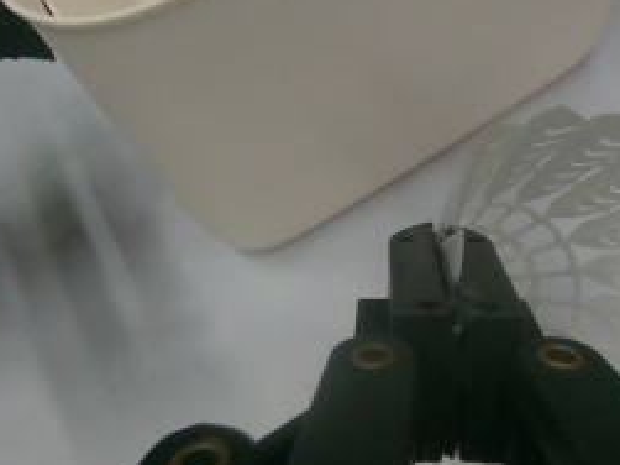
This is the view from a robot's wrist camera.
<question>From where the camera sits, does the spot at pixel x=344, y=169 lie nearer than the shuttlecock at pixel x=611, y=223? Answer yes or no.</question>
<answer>No.</answer>
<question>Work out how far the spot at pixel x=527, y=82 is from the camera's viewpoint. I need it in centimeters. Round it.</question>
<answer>26 cm.</answer>
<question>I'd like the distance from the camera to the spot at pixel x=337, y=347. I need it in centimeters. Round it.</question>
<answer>7 cm.</answer>
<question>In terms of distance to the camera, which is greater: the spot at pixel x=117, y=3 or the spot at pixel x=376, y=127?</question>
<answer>The spot at pixel x=117, y=3.</answer>
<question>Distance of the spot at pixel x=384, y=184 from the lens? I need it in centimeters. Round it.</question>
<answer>27 cm.</answer>
